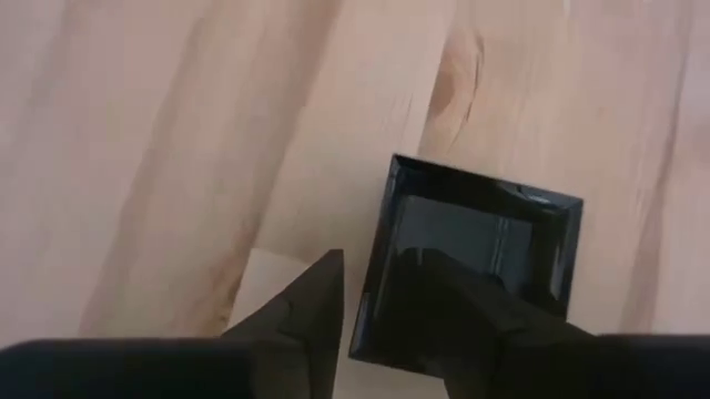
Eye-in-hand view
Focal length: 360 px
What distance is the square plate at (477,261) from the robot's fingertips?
28 millimetres
